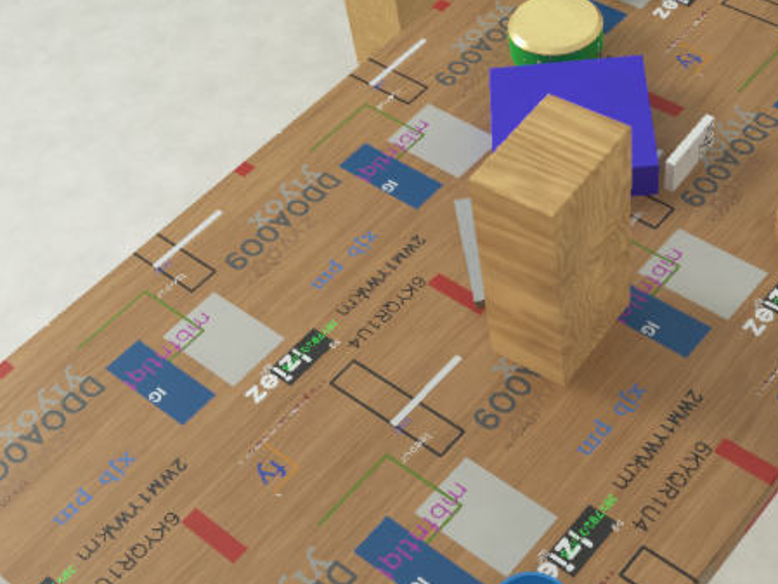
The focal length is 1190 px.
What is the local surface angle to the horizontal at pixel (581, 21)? 0°
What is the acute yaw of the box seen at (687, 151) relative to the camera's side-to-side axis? 51°
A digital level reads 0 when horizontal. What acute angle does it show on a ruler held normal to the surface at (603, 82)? 90°
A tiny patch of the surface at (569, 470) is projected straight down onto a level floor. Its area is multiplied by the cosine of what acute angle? 0°
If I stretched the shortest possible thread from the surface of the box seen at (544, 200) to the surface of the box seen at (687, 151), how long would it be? 11.8cm
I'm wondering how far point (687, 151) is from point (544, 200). 26.8cm
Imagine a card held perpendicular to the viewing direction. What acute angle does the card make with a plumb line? 49°
